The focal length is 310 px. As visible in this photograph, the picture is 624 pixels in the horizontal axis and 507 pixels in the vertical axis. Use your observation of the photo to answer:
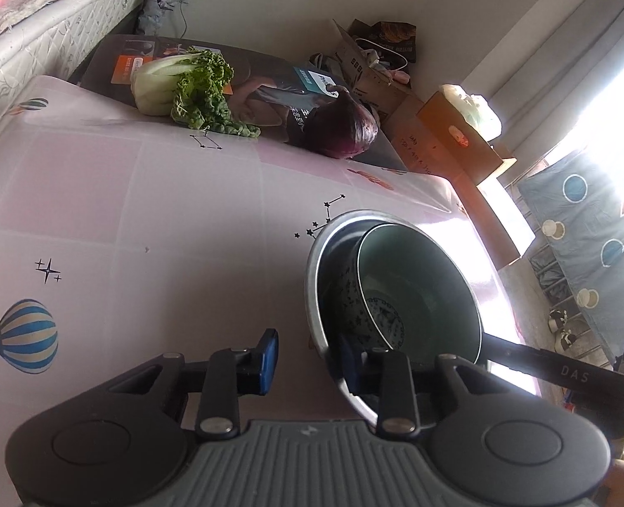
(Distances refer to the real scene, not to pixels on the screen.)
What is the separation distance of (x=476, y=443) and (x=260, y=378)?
0.07 metres

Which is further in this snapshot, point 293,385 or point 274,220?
point 274,220

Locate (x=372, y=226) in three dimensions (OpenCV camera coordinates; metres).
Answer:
(0.041, -0.019, 0.208)

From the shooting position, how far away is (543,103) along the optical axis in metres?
0.96

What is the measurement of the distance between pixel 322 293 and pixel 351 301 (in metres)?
0.02

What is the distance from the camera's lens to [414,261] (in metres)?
0.22

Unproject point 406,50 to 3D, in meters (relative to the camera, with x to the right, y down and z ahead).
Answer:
(0.469, -1.008, 1.237)

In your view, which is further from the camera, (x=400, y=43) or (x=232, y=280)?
(x=400, y=43)

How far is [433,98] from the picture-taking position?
0.81 metres

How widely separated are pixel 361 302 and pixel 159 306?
11.2 centimetres

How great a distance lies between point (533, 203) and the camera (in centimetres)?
191.9

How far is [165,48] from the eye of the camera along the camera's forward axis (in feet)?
1.32

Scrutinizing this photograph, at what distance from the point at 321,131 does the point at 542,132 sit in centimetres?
124.0

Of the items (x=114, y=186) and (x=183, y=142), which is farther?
(x=183, y=142)

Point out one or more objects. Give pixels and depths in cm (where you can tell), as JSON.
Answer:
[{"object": "mattress", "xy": [37, 44]}, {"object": "ceramic bowl", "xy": [421, 280], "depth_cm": 22.3}, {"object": "pink tablecloth", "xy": [140, 209], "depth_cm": 18.4}, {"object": "flat printed box", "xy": [264, 86], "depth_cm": 46.2}, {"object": "steel bowl", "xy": [359, 214]}, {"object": "purple-red round vegetable", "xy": [342, 131], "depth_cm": 37.6}]

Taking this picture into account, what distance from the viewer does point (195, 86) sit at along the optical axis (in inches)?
11.05

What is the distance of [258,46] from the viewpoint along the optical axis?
131.9cm

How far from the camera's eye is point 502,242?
0.78m
